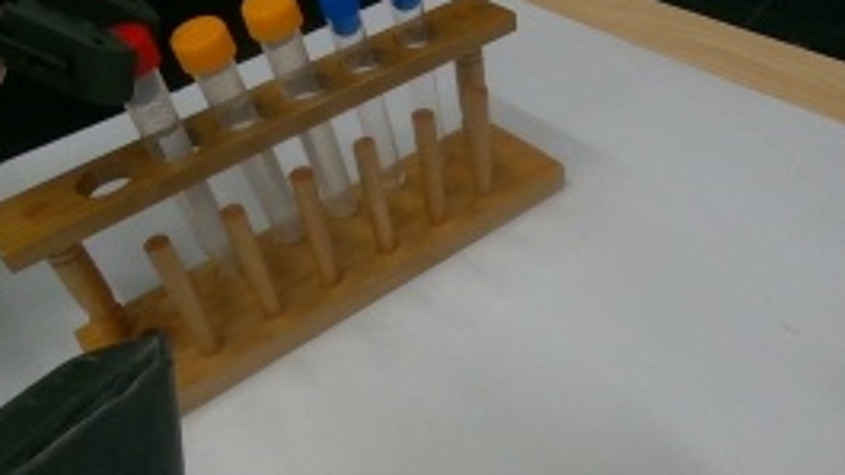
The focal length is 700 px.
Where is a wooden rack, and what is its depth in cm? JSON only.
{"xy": [237, 314], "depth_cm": 30.7}
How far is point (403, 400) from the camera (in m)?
0.284
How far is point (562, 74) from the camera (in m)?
0.446
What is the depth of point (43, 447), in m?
0.062
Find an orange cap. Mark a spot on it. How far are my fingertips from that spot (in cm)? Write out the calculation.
Where the fingertips would meet: pixel (500, 361), depth ≈ 11.2 cm
Orange cap: pixel (199, 43), depth ≈ 25.4 cm
Forward = object depth − fingertip depth = 25.4 − 11.2 = 14.2 cm
Right of the fingertips ≈ -9.9 cm
Down from the fingertips ≈ -10.9 cm
Straight-line distance = √(forward² + right² + down²) = √(14.2² + (-9.9)² + (-10.9)²) = 20.5 cm
